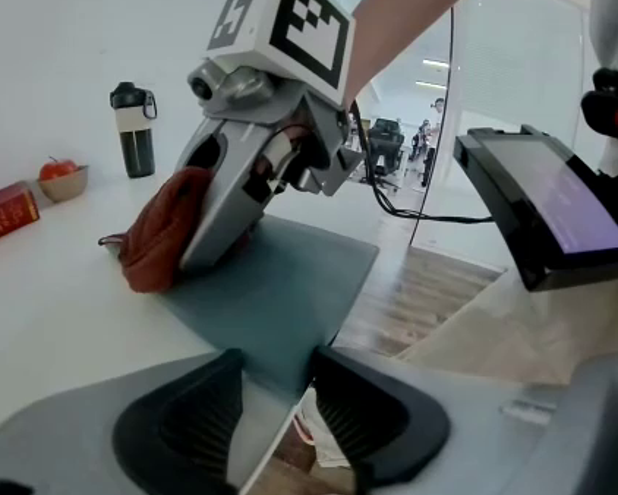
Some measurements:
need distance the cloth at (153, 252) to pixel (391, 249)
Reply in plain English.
Pixel (391, 249) lies at a distance from the cloth at (153, 252) of about 2120 mm.

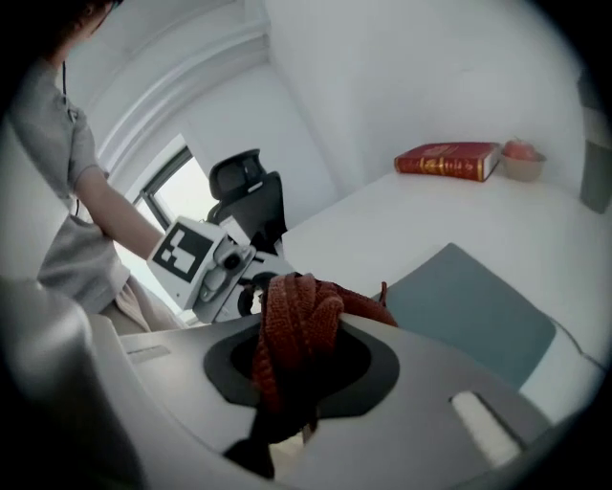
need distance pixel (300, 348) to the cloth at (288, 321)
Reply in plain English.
The cloth at (288, 321) lies at a distance from pixel (300, 348) of about 15 mm.

